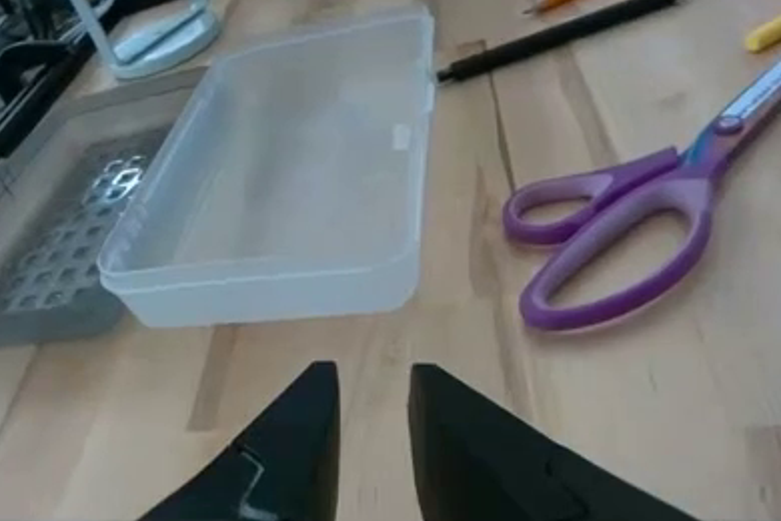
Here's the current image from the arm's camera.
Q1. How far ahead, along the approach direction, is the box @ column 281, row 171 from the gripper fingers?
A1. 10.0 in

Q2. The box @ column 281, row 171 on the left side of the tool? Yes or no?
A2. Yes

